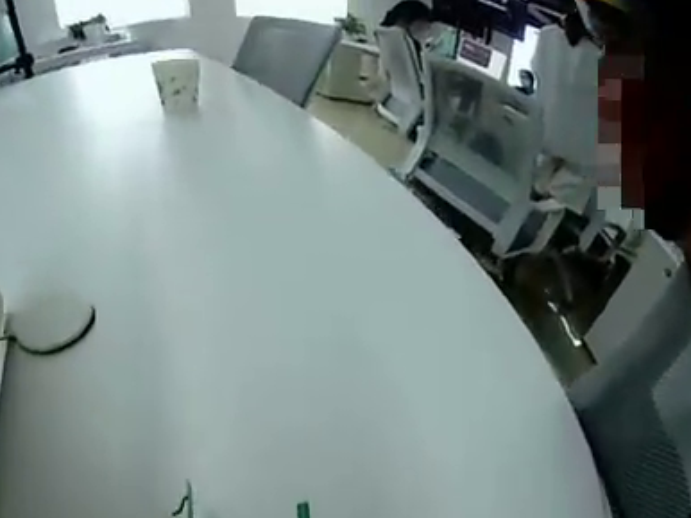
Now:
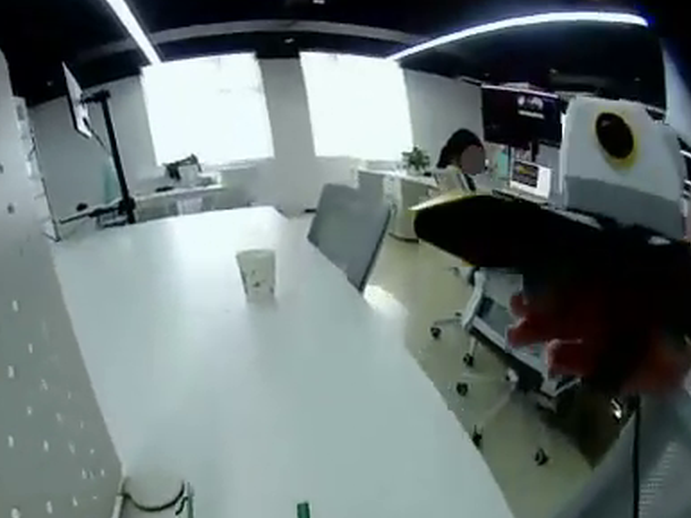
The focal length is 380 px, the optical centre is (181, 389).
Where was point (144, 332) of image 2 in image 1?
[36, 155]
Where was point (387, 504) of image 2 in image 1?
[395, 326]
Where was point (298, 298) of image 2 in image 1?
[226, 109]
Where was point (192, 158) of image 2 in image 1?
[99, 18]
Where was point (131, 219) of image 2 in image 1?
[29, 74]
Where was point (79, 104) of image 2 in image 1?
out of view
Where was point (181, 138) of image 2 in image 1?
[88, 0]
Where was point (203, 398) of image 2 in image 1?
[112, 206]
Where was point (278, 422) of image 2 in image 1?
[220, 222]
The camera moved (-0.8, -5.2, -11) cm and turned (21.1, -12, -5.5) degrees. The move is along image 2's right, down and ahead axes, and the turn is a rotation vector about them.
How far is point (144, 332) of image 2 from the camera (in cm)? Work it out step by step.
Same point in image 1: (36, 155)
Lens distortion: too large to triangulate
Depth ≈ 62.4 cm
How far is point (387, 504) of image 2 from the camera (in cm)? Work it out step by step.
Same point in image 1: (395, 326)
Lens distortion: too large to triangulate
Depth ≈ 27.6 cm
